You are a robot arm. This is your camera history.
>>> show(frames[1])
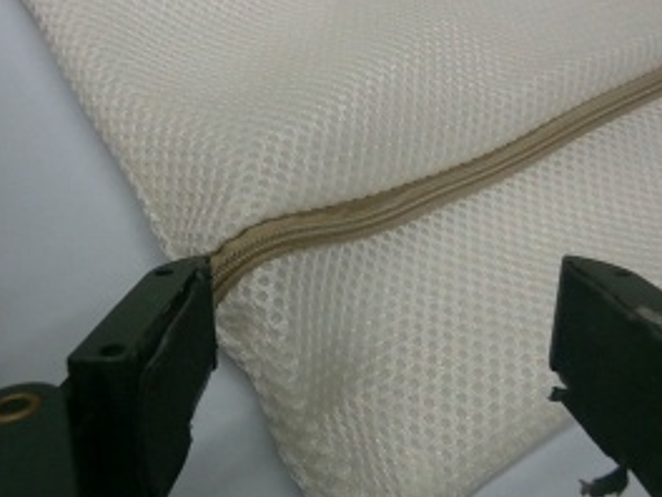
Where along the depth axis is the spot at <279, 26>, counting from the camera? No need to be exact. 21 cm.
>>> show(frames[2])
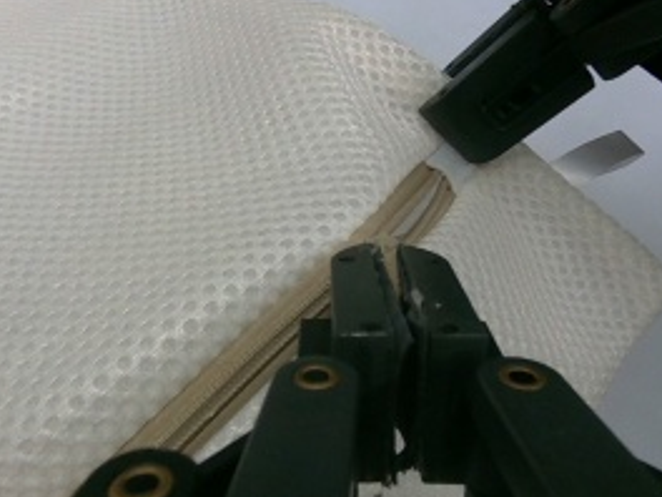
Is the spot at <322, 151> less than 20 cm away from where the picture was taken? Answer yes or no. Yes.
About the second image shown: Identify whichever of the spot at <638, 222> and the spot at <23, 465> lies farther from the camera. The spot at <638, 222>.
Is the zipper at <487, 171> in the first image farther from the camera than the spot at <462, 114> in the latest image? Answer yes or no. Yes.
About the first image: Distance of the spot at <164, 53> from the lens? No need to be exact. 19 cm.
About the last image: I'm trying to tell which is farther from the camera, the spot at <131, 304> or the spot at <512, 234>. The spot at <512, 234>.
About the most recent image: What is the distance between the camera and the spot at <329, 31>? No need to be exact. 17 cm.
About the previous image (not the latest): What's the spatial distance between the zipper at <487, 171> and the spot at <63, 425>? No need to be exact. 15 cm.
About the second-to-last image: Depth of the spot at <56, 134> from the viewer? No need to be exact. 18 cm.
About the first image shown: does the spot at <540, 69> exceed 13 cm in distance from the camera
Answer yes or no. Yes.
